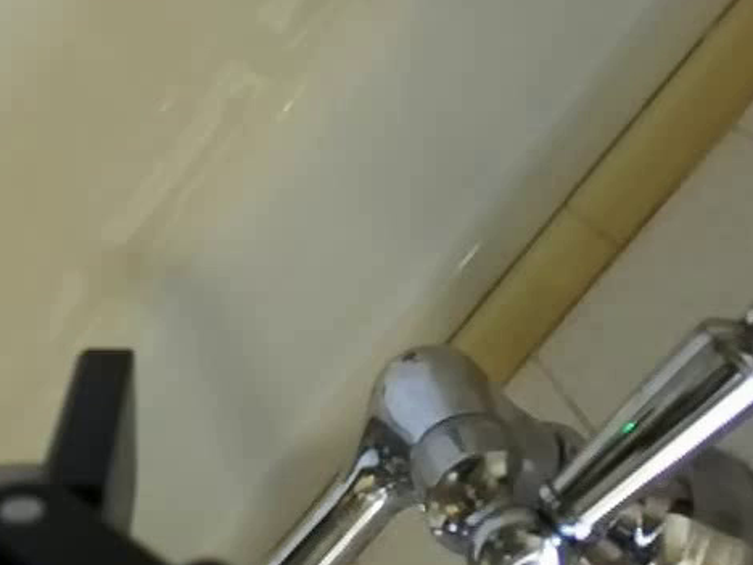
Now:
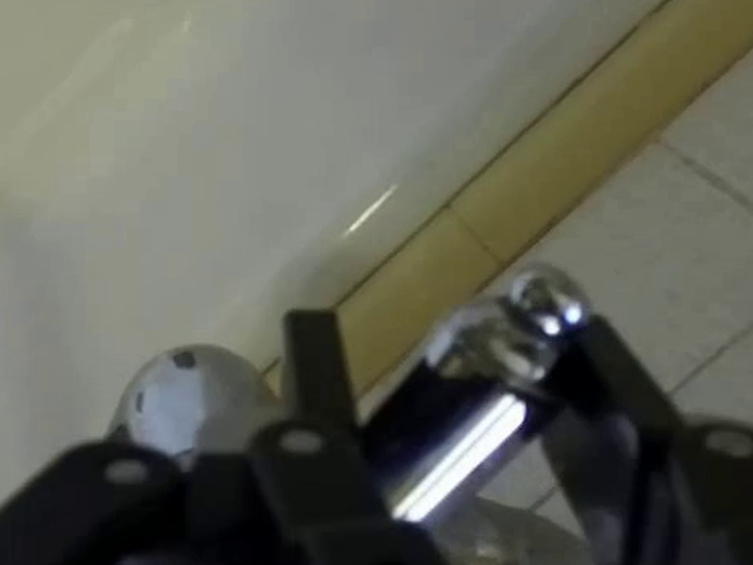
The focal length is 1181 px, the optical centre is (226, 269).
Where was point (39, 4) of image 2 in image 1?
[176, 81]
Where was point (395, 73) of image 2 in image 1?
[499, 100]
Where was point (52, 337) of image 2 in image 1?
[230, 361]
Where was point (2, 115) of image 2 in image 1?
[155, 179]
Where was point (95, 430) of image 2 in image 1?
[288, 433]
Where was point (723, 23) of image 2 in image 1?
out of view
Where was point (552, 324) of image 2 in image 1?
moved
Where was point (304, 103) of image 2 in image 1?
[422, 135]
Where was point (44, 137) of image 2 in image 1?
[192, 193]
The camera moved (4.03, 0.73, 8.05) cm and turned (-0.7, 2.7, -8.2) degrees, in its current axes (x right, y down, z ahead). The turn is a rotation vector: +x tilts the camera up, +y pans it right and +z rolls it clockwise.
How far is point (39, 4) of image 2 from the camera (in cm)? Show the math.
In image 1: (176, 81)
Lens distortion: small
Corrected for the turn = (176, 81) rotated by (0.7, -2.7, 8.2) degrees = (149, 56)
Parallax in x = 149 − 39 = 110 px
Pixels from centre = 149 − 226 = -77 px
Depth = (focal length × move right − pixels from centre × move ahead) / parallax = (1181 × 4.03 − (-77) × 8.05) / 110 = (4759.43 − (-619.85)) / 110 = 5379.28 / 110 = 48.9 cm
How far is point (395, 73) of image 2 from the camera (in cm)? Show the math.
In image 1: (499, 100)
Lens distortion: small
Corrected for the turn = (499, 100) rotated by (0.7, -2.7, 8.2) degrees = (464, 123)
Parallax in x = 464 − 395 = 69 px
Pixels from centre = 464 − 226 = 238 px
Depth = (focal length × move right − pixels from centre × move ahead) / parallax = (1181 × 4.03 − 238 × 8.05) / 69 = (4759.43 − 1915.9) / 69 = 2843.53 / 69 = 41.2 cm
